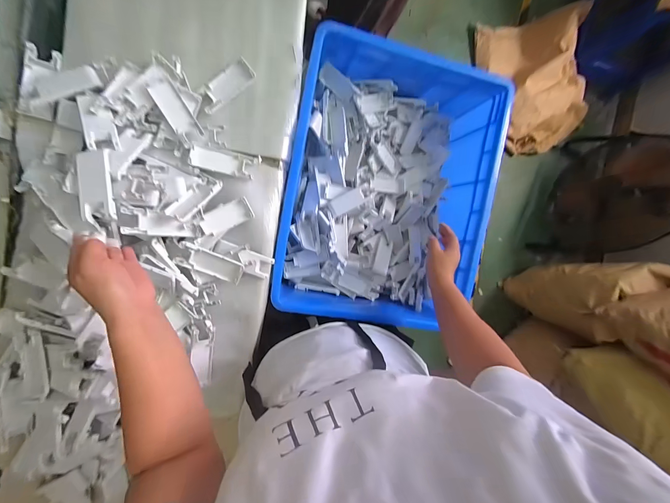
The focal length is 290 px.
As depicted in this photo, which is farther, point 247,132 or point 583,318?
point 583,318

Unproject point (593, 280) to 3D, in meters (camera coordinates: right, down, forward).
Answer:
(0.947, 0.106, 1.048)

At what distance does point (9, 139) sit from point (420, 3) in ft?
4.949

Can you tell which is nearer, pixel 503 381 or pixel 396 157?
pixel 503 381

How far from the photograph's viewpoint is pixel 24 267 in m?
0.439

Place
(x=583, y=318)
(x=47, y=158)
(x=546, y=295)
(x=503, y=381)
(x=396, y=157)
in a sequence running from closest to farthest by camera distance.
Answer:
(x=503, y=381)
(x=47, y=158)
(x=396, y=157)
(x=583, y=318)
(x=546, y=295)

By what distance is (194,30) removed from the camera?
47.4 cm

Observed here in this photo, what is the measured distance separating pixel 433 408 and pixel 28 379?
0.598 metres

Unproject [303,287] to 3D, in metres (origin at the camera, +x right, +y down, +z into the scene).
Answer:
(-0.074, 0.084, 0.670)

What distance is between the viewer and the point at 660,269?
1.056m

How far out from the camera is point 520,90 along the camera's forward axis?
119.9 cm

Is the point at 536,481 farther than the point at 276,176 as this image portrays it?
No

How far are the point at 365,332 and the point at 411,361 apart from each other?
0.089 metres

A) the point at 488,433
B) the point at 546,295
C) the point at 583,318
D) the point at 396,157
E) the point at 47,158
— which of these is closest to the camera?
the point at 488,433

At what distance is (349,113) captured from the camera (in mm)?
631

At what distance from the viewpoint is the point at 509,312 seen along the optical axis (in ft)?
4.709

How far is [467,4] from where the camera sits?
1.365 metres

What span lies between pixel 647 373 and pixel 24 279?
159.5cm

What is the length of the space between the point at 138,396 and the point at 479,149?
72.2 centimetres

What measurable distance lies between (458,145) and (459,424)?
65.4 cm

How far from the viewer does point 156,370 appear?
0.316 m

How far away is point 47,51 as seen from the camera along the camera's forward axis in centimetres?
43.7

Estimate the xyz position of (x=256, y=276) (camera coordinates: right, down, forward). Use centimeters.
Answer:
(-13.9, 4.4, 50.7)
